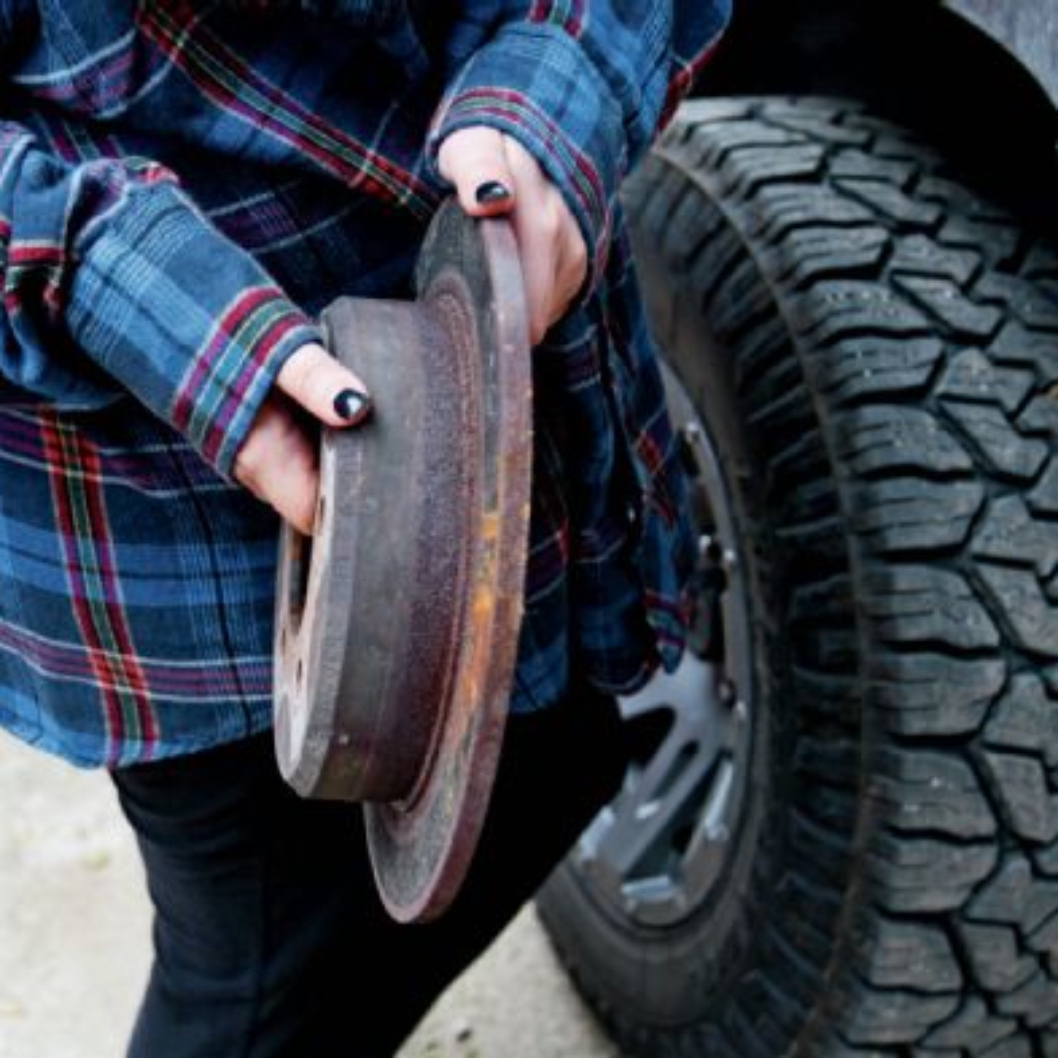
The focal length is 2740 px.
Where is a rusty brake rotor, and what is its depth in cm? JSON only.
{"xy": [415, 569], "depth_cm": 119.7}
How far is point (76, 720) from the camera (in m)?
1.412
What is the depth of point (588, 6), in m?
1.329
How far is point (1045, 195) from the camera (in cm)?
164.3
